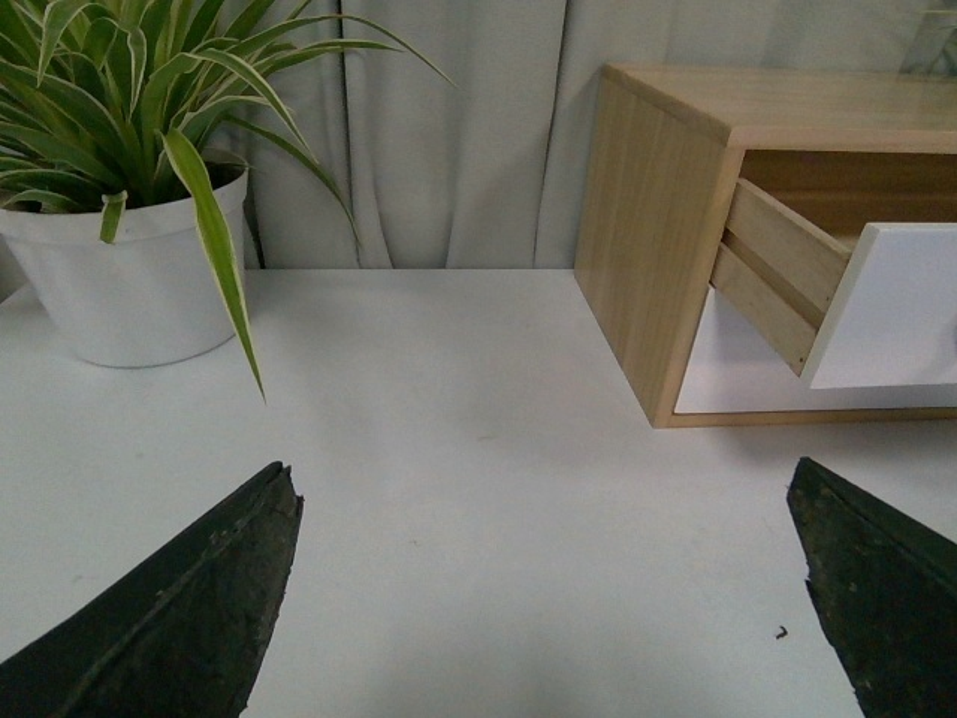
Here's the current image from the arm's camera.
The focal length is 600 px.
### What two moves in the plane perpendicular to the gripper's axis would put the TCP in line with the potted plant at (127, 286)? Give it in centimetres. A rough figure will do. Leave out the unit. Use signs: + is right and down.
[-26, 9]

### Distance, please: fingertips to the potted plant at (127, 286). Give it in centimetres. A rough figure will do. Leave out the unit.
42

